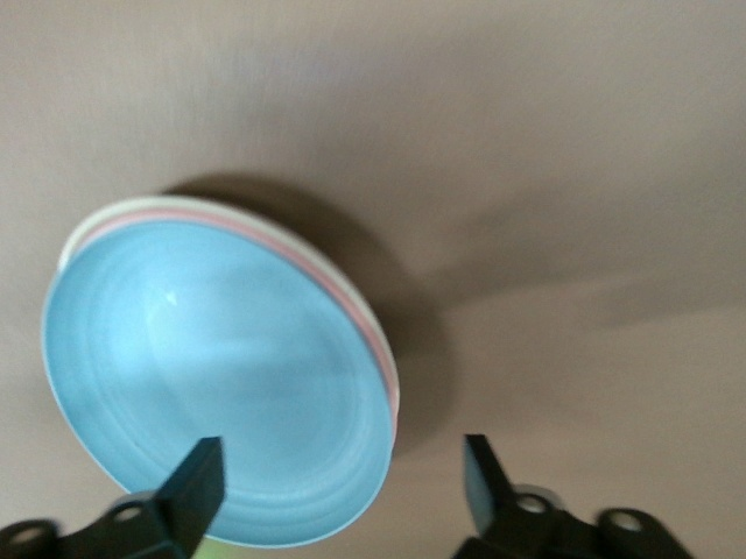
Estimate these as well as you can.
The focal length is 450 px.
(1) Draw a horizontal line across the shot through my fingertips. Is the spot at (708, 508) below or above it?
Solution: below
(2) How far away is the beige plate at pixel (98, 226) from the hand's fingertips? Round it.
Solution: 15 cm
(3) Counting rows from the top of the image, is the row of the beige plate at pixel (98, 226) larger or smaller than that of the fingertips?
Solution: smaller
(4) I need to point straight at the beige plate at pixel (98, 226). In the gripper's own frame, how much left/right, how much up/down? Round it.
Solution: 12 cm to the left, then 8 cm up
